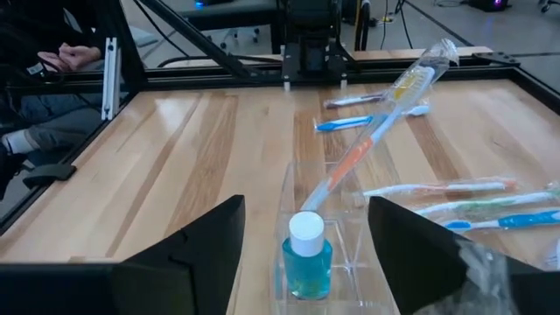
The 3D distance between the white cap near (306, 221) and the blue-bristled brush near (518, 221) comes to 0.24 m.
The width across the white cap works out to 0.02 m.
